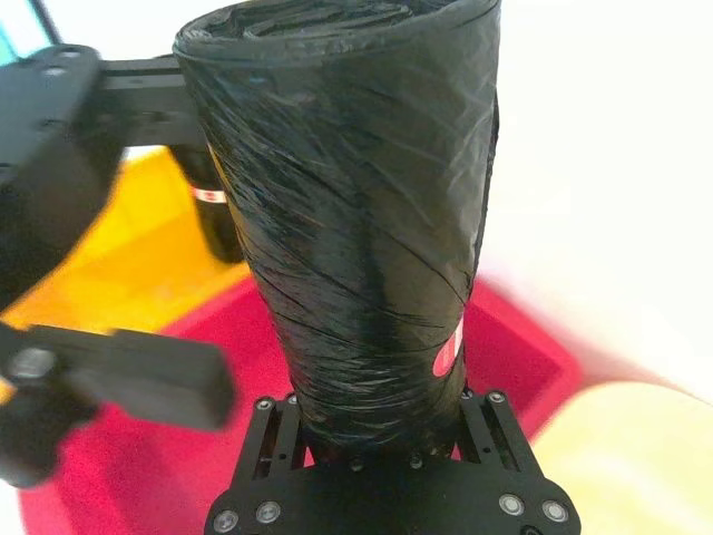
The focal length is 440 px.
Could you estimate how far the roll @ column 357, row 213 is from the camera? ~6.9 centimeters
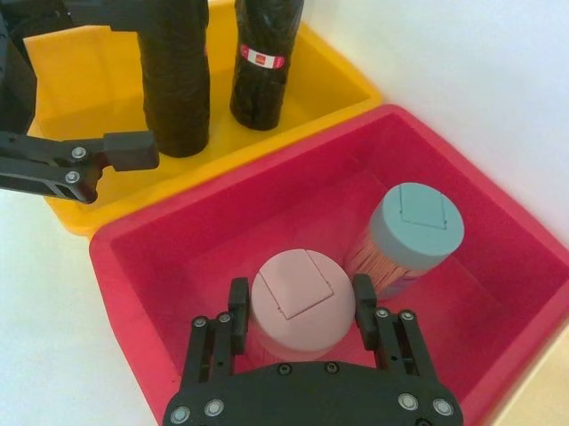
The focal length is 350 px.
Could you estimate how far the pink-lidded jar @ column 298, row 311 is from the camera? ~15.6 centimeters
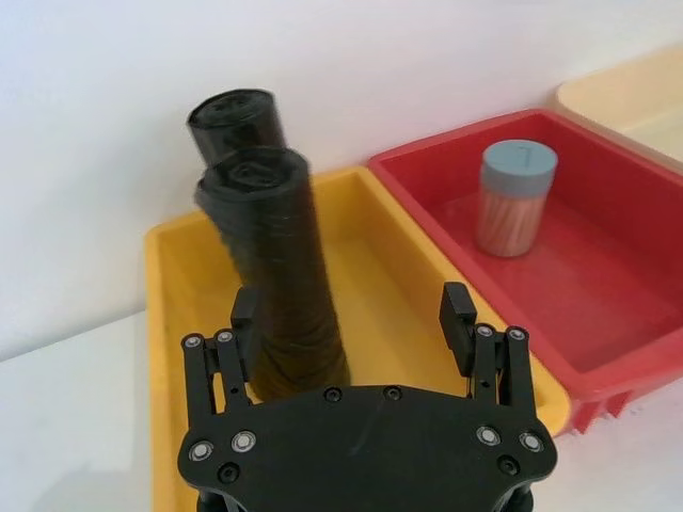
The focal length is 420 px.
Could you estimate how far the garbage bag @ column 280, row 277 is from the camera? ~19.0 centimeters
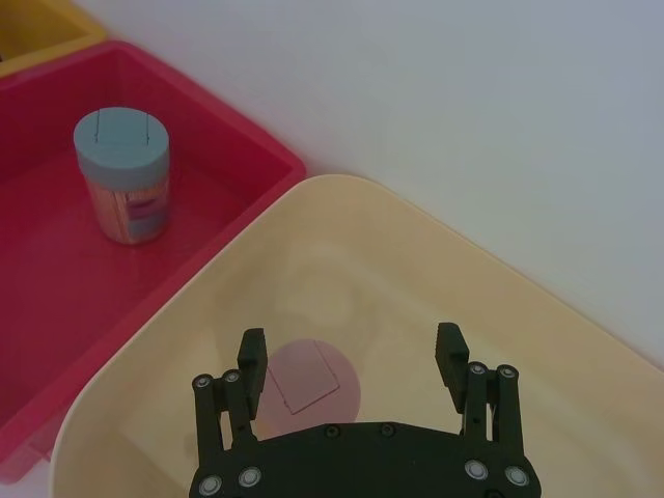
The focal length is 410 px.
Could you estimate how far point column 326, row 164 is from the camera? ~29.1 centimeters
